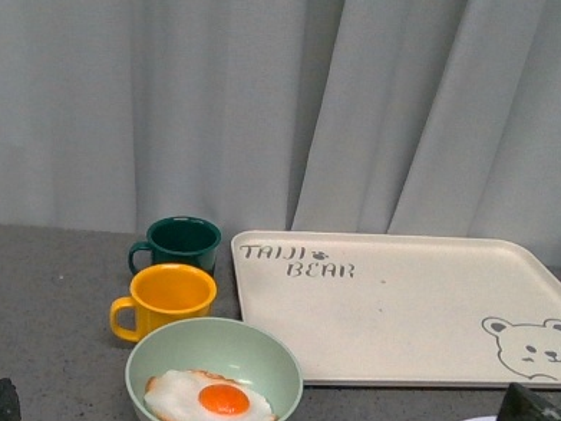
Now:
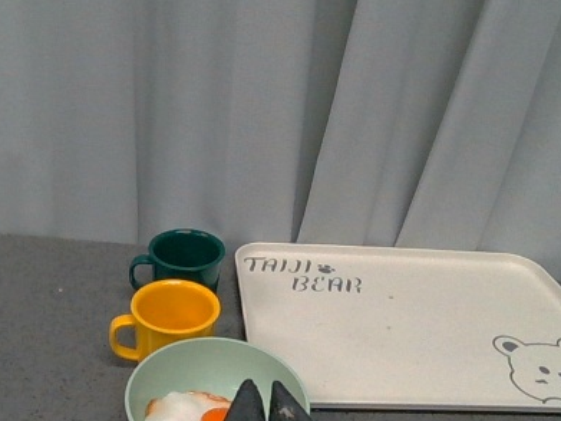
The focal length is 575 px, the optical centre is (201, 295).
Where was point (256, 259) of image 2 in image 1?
[251, 246]
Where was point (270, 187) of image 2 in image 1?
[264, 176]
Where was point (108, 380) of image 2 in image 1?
[109, 360]
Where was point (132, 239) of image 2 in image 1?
[131, 228]
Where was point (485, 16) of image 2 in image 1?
[471, 7]
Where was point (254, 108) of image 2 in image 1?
[248, 98]
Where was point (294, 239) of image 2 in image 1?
[289, 227]
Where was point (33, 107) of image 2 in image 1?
[33, 99]
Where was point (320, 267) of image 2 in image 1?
[314, 254]
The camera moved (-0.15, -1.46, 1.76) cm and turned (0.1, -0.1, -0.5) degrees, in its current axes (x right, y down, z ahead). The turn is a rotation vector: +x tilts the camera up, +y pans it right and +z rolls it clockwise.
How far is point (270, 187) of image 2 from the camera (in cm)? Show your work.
In image 1: (264, 176)
Lens distortion: small
Without the rotation = (264, 176) rotated by (-0.1, 0.1, 0.5) degrees = (266, 178)
Shift in y = 178 - 187 = -9 px, too small to triangulate
Estimated depth ≈ 65.2 cm
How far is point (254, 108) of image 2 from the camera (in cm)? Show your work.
In image 1: (248, 98)
Lens distortion: small
Without the rotation = (248, 98) rotated by (-0.1, 0.1, 0.5) degrees = (251, 100)
Shift in y = 100 - 108 = -8 px, too small to triangulate
Estimated depth ≈ 60.1 cm
